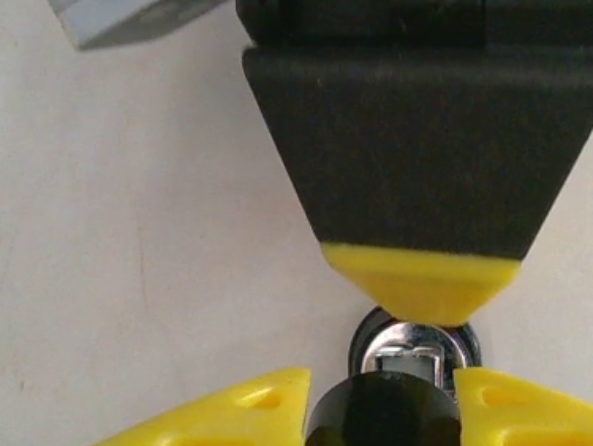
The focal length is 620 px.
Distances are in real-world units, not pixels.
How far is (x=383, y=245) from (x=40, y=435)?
14.2cm

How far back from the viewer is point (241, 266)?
196mm

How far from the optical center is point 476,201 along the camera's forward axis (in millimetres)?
99

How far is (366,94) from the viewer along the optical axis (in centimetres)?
9.9

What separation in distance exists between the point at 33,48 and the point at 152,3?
0.107 m

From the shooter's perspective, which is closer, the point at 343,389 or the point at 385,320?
the point at 343,389

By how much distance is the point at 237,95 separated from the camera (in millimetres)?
206

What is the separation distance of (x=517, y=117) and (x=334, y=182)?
3.3 cm

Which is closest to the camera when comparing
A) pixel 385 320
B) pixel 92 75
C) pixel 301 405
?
pixel 301 405

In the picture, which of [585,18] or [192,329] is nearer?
[585,18]

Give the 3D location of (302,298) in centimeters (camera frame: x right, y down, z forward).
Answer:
(0.2, 2.2, 19.0)

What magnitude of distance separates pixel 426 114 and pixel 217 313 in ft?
0.381

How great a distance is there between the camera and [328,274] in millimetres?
189

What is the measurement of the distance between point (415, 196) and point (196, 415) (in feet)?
0.157

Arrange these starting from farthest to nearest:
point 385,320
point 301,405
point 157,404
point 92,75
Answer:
point 92,75
point 157,404
point 385,320
point 301,405

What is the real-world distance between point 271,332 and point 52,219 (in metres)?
0.082

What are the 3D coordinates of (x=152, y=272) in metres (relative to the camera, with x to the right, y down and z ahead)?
(-0.044, 0.015, 0.202)

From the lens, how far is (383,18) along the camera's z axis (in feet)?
0.330

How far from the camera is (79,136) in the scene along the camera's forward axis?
0.217 metres

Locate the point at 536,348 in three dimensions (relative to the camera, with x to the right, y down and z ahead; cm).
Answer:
(6.8, 3.6, 17.2)

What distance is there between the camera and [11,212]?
217 millimetres

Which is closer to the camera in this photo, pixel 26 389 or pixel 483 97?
pixel 483 97

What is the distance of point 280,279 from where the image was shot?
0.631 feet
